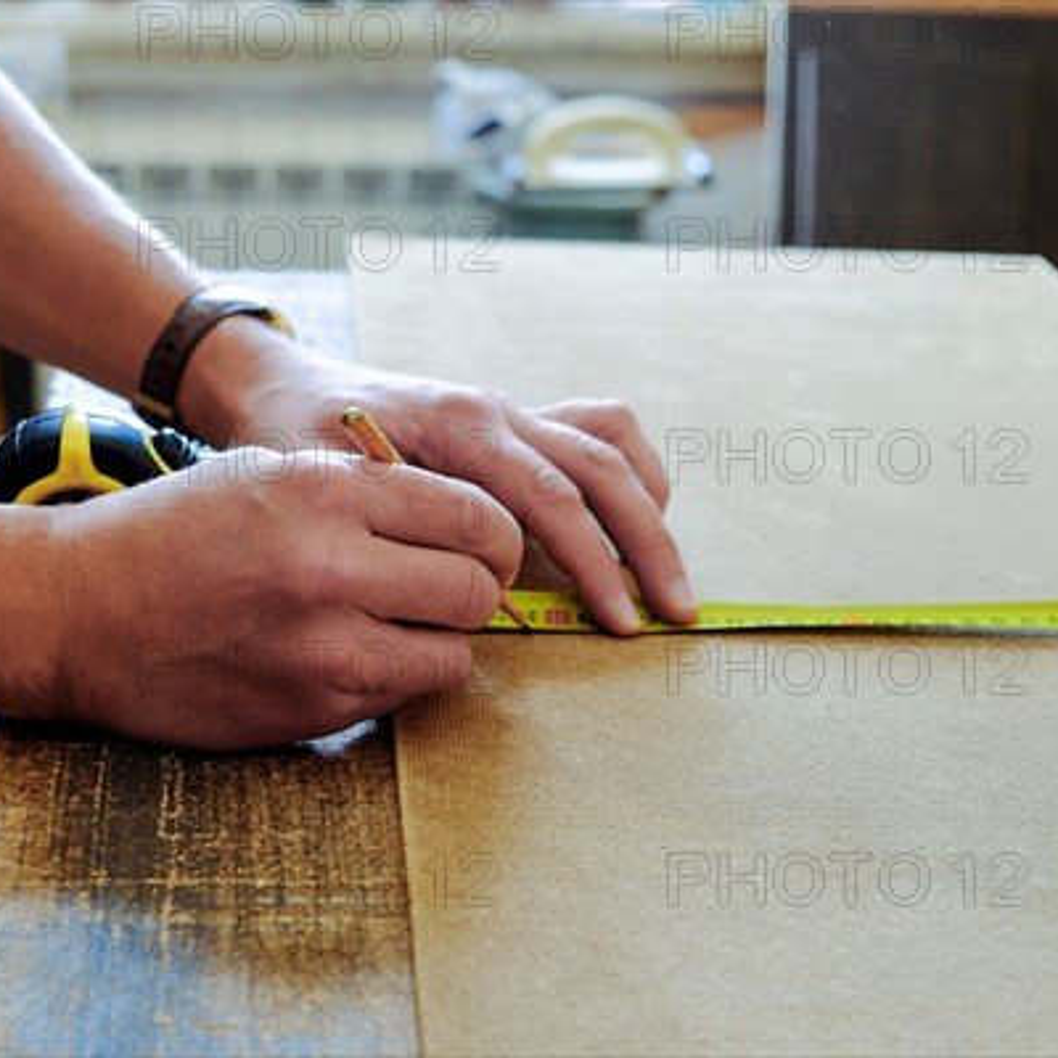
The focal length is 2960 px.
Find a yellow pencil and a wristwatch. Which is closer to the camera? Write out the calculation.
Yellow pencil: at (390, 456), depth ≈ 96.1 cm
Wristwatch: at (186, 342), depth ≈ 109.3 cm
Comparison: 96.1 < 109.3
Closer to the camera: yellow pencil
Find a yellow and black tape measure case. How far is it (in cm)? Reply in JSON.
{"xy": [80, 458], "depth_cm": 97.2}
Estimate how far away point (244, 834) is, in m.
0.867
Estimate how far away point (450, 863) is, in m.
0.851
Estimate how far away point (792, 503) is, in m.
1.084
